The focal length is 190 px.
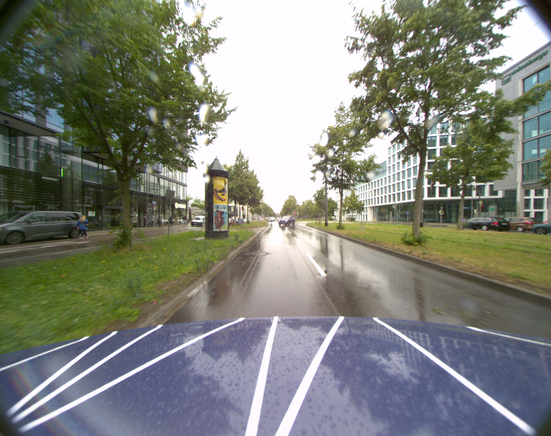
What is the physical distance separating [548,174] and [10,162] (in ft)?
162

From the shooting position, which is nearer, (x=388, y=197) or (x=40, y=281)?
(x=40, y=281)

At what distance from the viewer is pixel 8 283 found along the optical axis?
179 inches

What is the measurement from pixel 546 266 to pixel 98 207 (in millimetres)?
30969

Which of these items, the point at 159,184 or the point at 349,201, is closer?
the point at 159,184

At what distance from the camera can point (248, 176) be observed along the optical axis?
27.6m

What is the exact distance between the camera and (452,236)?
43.3 feet

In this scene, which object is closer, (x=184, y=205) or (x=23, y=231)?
(x=23, y=231)

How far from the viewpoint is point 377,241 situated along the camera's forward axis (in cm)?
1038

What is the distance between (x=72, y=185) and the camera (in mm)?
19221

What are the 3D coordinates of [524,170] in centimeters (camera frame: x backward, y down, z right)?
(-3213, -828, 4111)

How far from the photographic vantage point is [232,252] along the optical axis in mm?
8514

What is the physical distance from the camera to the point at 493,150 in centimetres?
1746

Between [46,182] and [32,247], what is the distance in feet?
32.6

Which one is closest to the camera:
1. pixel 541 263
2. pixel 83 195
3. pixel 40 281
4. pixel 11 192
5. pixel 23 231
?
pixel 40 281

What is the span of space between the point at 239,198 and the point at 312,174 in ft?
42.6

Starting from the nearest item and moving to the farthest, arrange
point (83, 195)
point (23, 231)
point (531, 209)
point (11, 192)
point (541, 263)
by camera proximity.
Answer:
1. point (541, 263)
2. point (23, 231)
3. point (11, 192)
4. point (83, 195)
5. point (531, 209)

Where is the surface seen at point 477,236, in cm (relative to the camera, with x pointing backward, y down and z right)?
(-1287, 108, 1338)

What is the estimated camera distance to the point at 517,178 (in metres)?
32.4

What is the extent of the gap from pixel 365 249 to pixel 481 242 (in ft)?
22.2

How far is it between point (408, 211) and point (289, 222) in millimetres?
49209

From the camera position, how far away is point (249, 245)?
1239cm

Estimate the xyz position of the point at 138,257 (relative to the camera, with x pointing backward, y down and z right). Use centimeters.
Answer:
(-719, 137, -513)
